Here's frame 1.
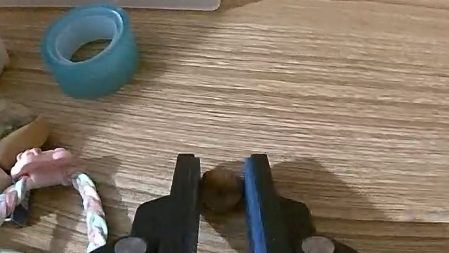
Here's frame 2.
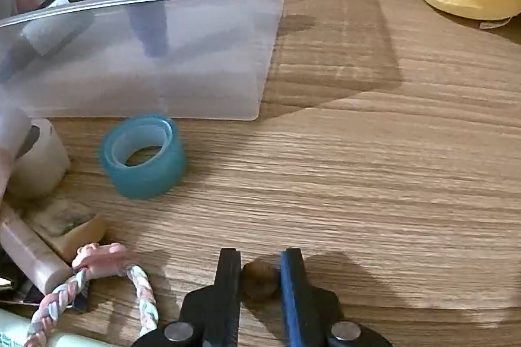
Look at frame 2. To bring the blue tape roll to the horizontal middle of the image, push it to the right.
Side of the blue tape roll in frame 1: left.
